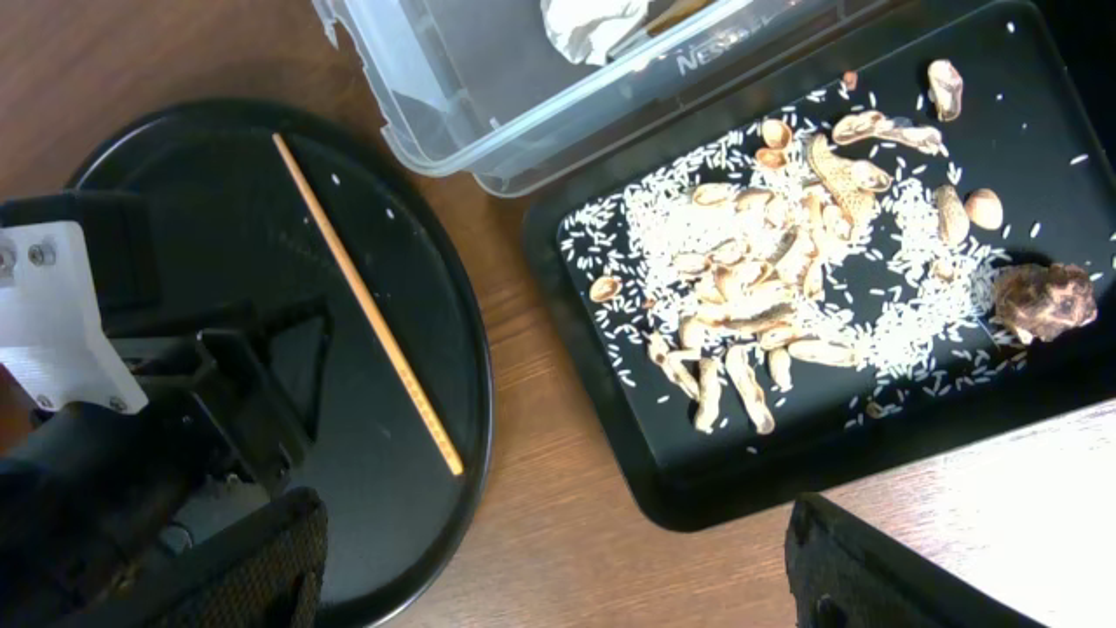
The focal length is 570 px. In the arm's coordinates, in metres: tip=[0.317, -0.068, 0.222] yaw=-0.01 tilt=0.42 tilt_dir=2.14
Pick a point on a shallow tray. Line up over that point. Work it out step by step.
Shallow tray: at (703, 478)
Spot straight below the gripper: (651, 345)
Offset right in the picture ~ 0.031 m
Offset up in the picture ~ -0.074 m
Picture right, in the arm's axes = (cos(yaw), sin(yaw)) = (cos(-0.01), sin(-0.01)) = (1.000, -0.010)
Picture up, in the arm's axes = (-sin(yaw), cos(yaw)) = (0.010, 1.000)
Move = offset right * picture right + offset up * picture up = 0.031 * (1.000, -0.010) + (-0.074) * (0.010, 1.000) = (0.030, -0.074) m
Goal = tip + move = (0.317, -0.068) + (0.030, -0.074) = (0.347, -0.142) m
Distance to move = sqrt(0.030**2 + (-0.074)**2) = 0.080 m
Already lined up (within 0.02 m)? 0.080 >= 0.02, so no
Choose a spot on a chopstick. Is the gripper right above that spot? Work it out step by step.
Chopstick: at (342, 259)
Spot straight below the gripper: (651, 345)
Offset right in the picture ~ -0.190 m
Offset up in the picture ~ 0.047 m
Picture right, in the arm's axes = (cos(yaw), sin(yaw)) = (cos(-0.01), sin(-0.01)) = (1.000, -0.010)
Picture up, in the arm's axes = (-sin(yaw), cos(yaw)) = (0.010, 1.000)
Move = offset right * picture right + offset up * picture up = -0.190 * (1.000, -0.010) + 0.047 * (0.010, 1.000) = (-0.190, 0.049) m
Goal = tip + move = (0.317, -0.068) + (-0.190, 0.049) = (0.127, -0.019) m
Distance to move = sqrt((-0.190)**2 + 0.049**2) = 0.196 m
Lined up (within 0.02 m)? 0.196 >= 0.02, so no
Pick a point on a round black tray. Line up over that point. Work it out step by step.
Round black tray: at (192, 157)
Spot straight below the gripper: (651, 345)
Offset right in the picture ~ -0.306 m
Offset up in the picture ~ 0.114 m
Picture right, in the arm's axes = (cos(yaw), sin(yaw)) = (cos(-0.01), sin(-0.01)) = (1.000, -0.010)
Picture up, in the arm's axes = (-sin(yaw), cos(yaw)) = (0.010, 1.000)
Move = offset right * picture right + offset up * picture up = -0.306 * (1.000, -0.010) + 0.114 * (0.010, 1.000) = (-0.305, 0.117) m
Goal = tip + move = (0.317, -0.068) + (-0.305, 0.117) = (0.012, 0.049) m
Distance to move = sqrt((-0.305)**2 + 0.117**2) = 0.327 m
Already lined up (within 0.02 m)? 0.327 >= 0.02, so no
